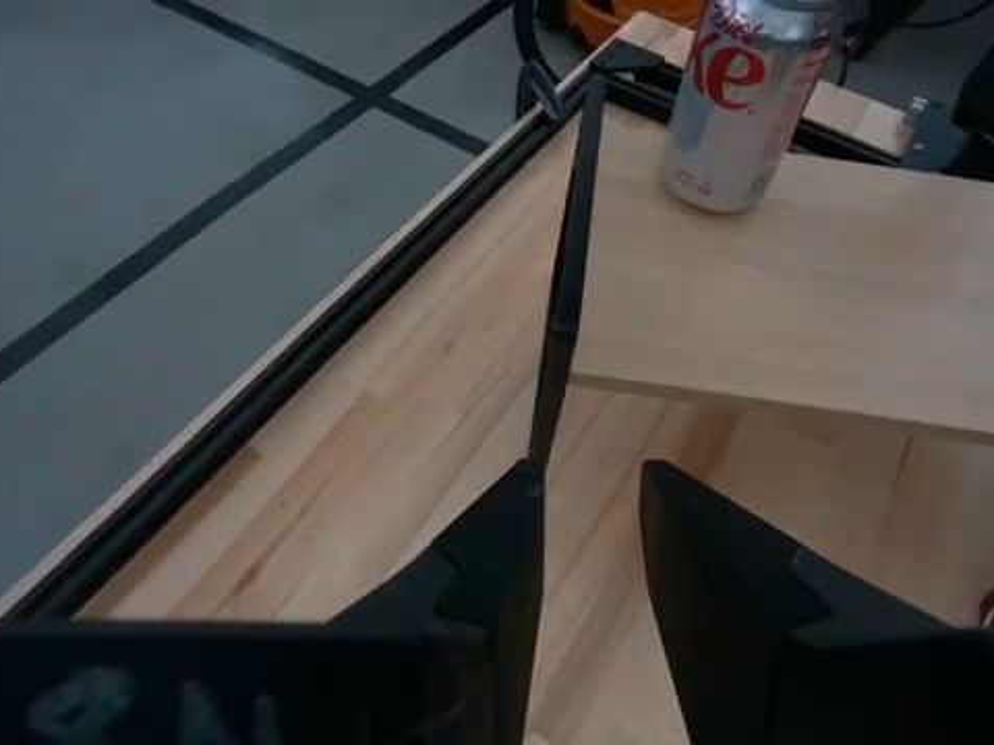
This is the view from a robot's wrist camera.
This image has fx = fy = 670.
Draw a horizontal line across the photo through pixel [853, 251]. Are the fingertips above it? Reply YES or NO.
NO.
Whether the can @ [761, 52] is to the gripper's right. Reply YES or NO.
YES.
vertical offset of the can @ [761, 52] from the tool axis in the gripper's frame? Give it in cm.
Target offset 9.1 cm up.
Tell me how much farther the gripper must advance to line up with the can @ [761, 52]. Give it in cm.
Roughly 23.3 cm ahead of the tips.
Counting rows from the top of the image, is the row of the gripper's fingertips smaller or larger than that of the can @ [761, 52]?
The row number is larger for the gripper's fingertips.
